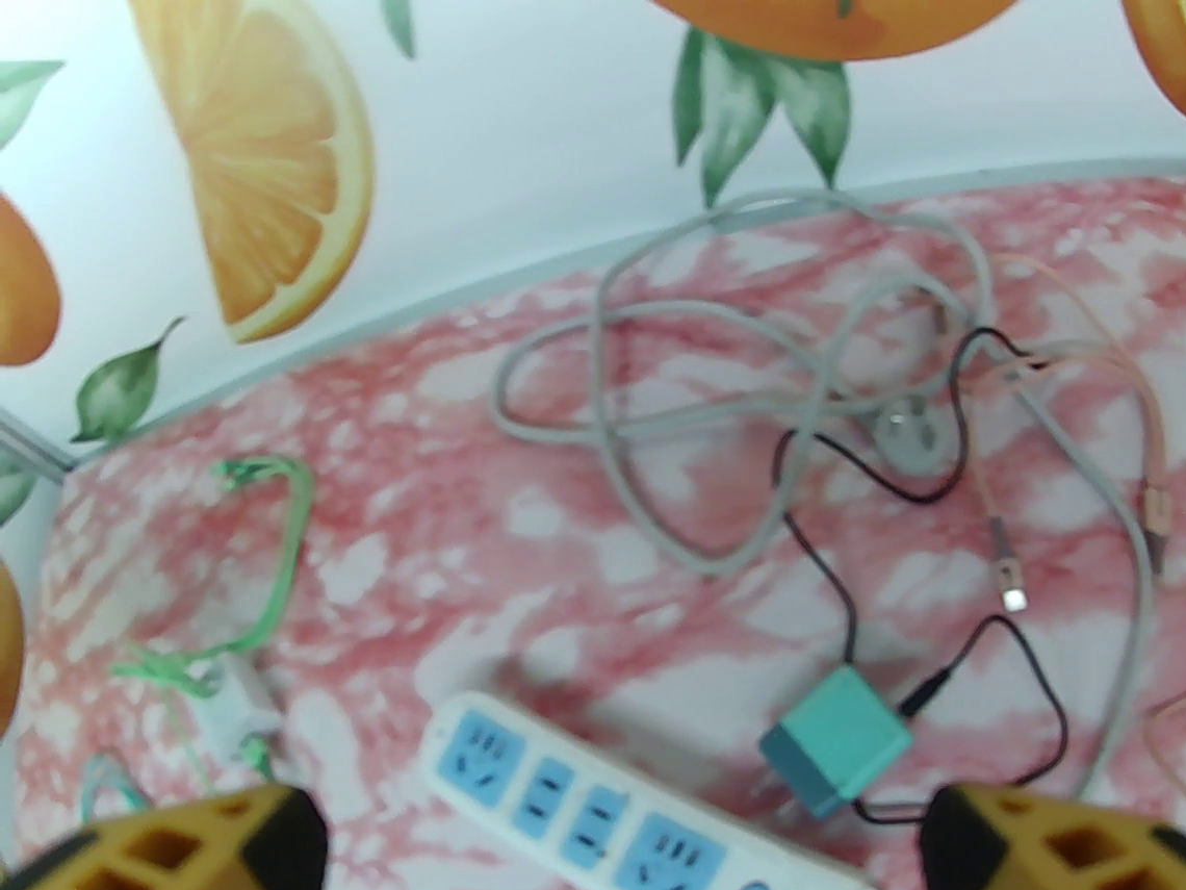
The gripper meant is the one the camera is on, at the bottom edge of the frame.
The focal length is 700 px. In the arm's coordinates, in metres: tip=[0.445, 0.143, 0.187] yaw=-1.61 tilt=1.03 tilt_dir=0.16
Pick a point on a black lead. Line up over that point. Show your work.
Black lead: pixel (832, 582)
Spot straight below the gripper: (774, 852)
Gap right in the image ≈ 0.030 m
Gap up in the image ≈ 0.109 m
Image right, in the arm's axes = (cos(yaw), sin(yaw)) = (cos(-1.61), sin(-1.61)) = (-0.039, -0.999)
Image up, in the arm's axes = (-sin(yaw), cos(yaw)) = (0.999, -0.039)
Move = gap right × image right + gap up × image up = 0.030 × (-0.039, -0.999) + 0.109 × (0.999, -0.039) = (0.108, -0.034) m
Goal = tip + move = (0.445, 0.143) + (0.108, -0.034) = (0.553, 0.109) m
Length of the move = √(0.108² + (-0.034)²) = 0.113 m
Lined up already (within 0.02 m)? 0.113 ≥ 0.02, so no
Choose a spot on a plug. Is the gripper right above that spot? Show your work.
Plug: pixel (838, 751)
Spot straight below the gripper: (774, 852)
Gap right in the image ≈ 0.026 m
Gap up in the image ≈ 0.035 m
Image right, in the arm's axes = (cos(yaw), sin(yaw)) = (cos(-1.61), sin(-1.61)) = (-0.039, -0.999)
Image up, in the arm's axes = (-sin(yaw), cos(yaw)) = (0.999, -0.039)
Move = gap right × image right + gap up × image up = 0.026 × (-0.039, -0.999) + 0.035 × (0.999, -0.039) = (0.034, -0.027) m
Goal = tip + move = (0.445, 0.143) + (0.034, -0.027) = (0.479, 0.116) m
Length of the move = √(0.034² + (-0.027)²) = 0.043 m
Lined up (within 0.02 m)? 0.043 ≥ 0.02, so no
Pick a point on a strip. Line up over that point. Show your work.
Strip: pixel (541, 792)
Spot straight below the gripper: (774, 852)
Gap right in the image ≈ -0.088 m
Gap up in the image ≈ 0.028 m
Image right, in the arm's axes = (cos(yaw), sin(yaw)) = (cos(-1.61), sin(-1.61)) = (-0.039, -0.999)
Image up, in the arm's axes = (-sin(yaw), cos(yaw)) = (0.999, -0.039)
Move = gap right × image right + gap up × image up = -0.088 × (-0.039, -0.999) + 0.028 × (0.999, -0.039) = (0.031, 0.087) m
Goal = tip + move = (0.445, 0.143) + (0.031, 0.087) = (0.476, 0.230) m
Length of the move = √(0.031² + 0.087²) = 0.092 m
Lined up already (within 0.02 m)? 0.092 ≥ 0.02, so no
